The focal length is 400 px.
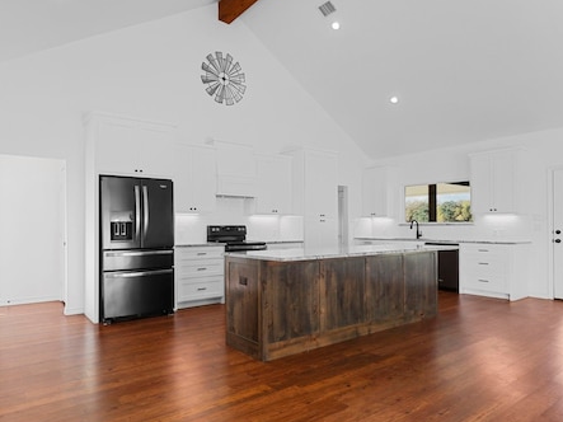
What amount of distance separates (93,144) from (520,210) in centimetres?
639

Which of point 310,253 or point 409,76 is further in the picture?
point 409,76

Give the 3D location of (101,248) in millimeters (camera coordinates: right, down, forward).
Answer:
(-2170, 450, 4649)

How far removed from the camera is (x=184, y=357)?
3.46 metres

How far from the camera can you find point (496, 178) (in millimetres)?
6907

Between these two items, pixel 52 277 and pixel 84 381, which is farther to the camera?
pixel 52 277

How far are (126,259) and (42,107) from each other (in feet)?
7.24

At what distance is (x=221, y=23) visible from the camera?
21.5ft

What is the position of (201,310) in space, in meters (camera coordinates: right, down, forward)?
(-1.11, 1.37, 5.44)

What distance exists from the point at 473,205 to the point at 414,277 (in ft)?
9.86

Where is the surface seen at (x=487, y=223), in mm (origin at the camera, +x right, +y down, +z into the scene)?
(3473, 212, 7252)

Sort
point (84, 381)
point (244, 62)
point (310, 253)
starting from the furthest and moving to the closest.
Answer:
point (244, 62), point (310, 253), point (84, 381)

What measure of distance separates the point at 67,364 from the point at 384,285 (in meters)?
3.20

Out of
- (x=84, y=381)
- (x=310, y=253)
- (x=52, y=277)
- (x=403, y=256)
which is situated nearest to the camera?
(x=84, y=381)

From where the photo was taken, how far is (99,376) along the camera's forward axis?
117 inches

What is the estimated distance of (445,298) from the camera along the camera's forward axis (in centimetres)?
656

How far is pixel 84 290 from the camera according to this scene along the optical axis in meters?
5.13

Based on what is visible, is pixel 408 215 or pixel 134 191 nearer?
pixel 134 191

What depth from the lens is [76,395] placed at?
262cm

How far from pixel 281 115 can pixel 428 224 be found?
3.57 meters

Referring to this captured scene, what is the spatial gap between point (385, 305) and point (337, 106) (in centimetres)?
455

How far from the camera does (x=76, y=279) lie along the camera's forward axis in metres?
5.09

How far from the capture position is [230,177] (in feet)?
20.6
